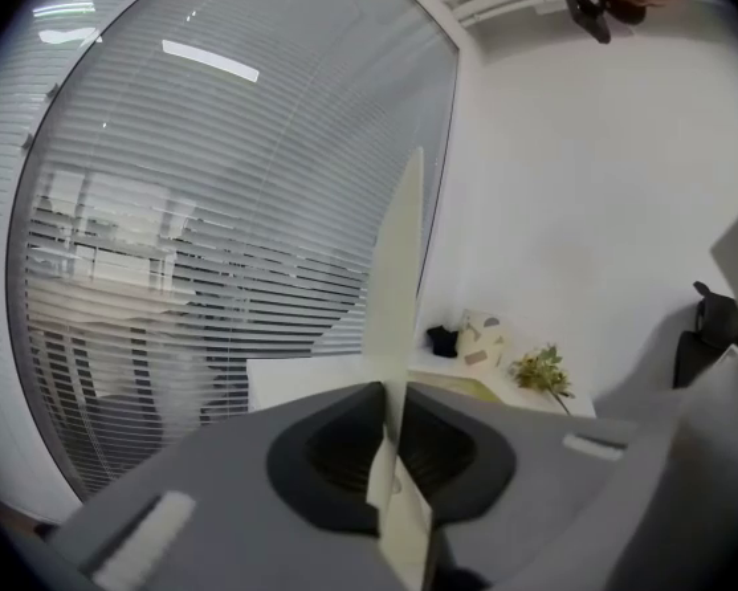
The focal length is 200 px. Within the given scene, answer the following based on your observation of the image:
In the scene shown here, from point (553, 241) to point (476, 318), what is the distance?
42.6 cm

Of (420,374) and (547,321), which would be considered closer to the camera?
(420,374)

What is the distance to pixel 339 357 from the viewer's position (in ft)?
1.72

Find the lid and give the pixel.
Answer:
(400, 256)

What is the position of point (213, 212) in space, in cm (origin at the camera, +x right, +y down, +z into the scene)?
(-30.8, -16.0, 32.0)

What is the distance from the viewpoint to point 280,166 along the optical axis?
0.37 meters

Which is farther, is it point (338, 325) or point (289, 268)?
point (338, 325)

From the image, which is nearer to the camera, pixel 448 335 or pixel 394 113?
pixel 394 113

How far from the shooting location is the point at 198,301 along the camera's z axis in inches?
13.12

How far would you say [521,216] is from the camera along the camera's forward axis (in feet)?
2.15

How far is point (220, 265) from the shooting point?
0.35 m

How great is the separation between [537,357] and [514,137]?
97.7 centimetres

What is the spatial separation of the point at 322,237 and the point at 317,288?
126 mm

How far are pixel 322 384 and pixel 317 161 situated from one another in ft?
1.65

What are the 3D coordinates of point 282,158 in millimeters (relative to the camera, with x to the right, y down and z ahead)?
(-195, -305, 372)

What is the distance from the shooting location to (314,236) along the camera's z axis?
46.0 cm

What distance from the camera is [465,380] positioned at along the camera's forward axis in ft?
1.30

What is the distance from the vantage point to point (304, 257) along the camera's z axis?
45.5 cm
